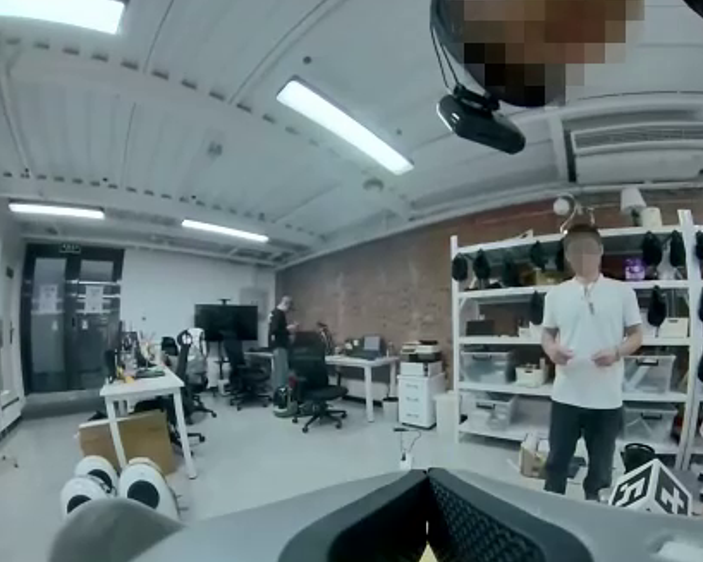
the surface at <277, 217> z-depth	413 centimeters
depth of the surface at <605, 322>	77 centimeters
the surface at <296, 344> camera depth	327 centimeters
